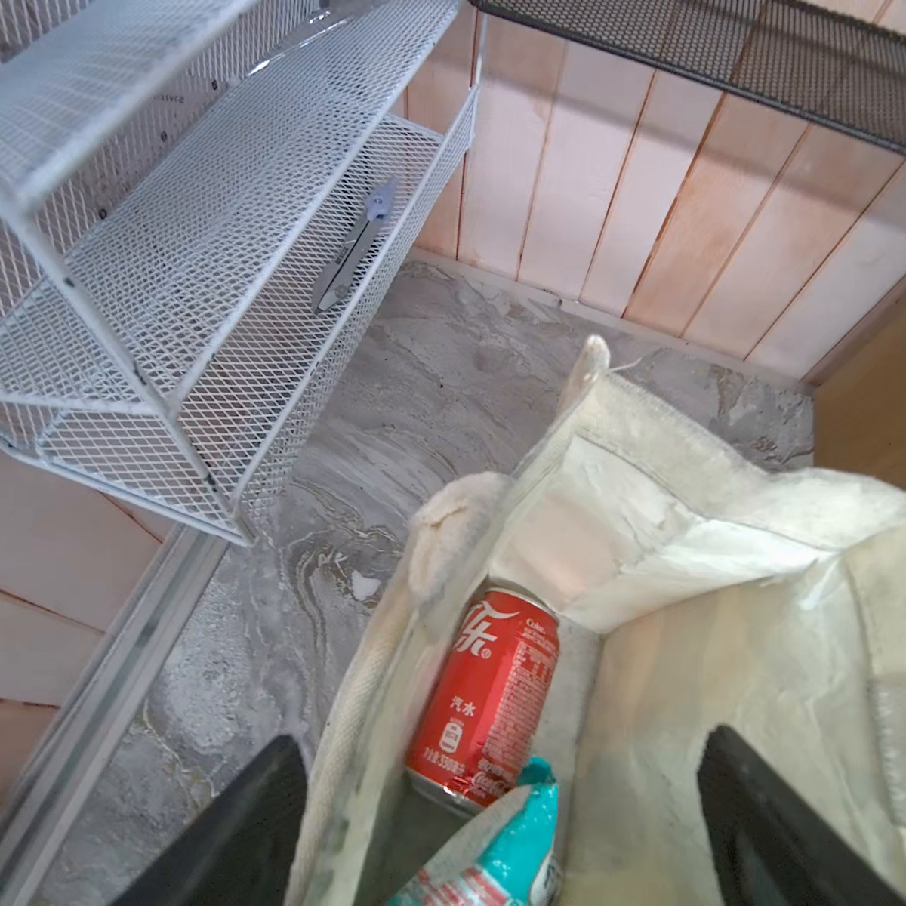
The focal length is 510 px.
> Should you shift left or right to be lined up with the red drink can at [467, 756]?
left
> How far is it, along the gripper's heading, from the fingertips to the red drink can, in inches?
4.7 in
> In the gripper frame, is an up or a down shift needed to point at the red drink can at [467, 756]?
down
